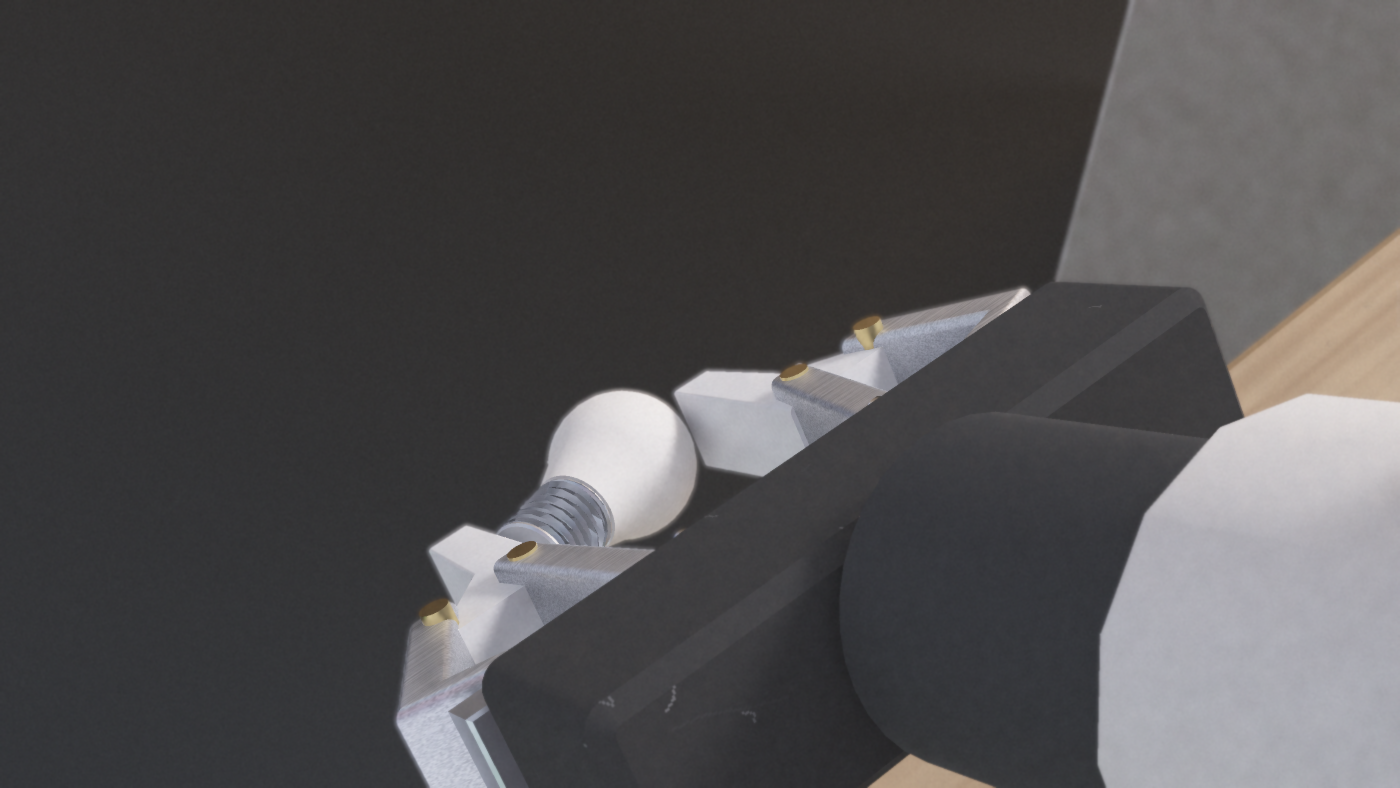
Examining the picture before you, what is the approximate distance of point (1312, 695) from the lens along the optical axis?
16.8cm

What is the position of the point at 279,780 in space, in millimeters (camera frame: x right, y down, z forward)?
(-259, 238, 1267)

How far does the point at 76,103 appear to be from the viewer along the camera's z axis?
152.7 centimetres

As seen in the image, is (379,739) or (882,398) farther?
(379,739)

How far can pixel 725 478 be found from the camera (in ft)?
4.493

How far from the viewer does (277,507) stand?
1.360m

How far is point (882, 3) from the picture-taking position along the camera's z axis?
61.85 inches

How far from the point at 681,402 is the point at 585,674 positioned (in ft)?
0.346

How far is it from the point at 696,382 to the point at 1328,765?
0.578 feet

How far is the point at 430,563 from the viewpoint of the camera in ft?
4.394

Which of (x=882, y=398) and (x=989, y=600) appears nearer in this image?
(x=989, y=600)

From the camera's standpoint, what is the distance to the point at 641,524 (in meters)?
0.324

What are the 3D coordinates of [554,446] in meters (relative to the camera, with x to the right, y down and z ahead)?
(-0.023, 0.008, 0.328)

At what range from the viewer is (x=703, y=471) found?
1.372 metres

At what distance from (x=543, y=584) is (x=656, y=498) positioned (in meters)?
0.047

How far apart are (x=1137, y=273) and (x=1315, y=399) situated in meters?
1.074

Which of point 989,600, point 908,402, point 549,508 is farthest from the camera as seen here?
point 549,508
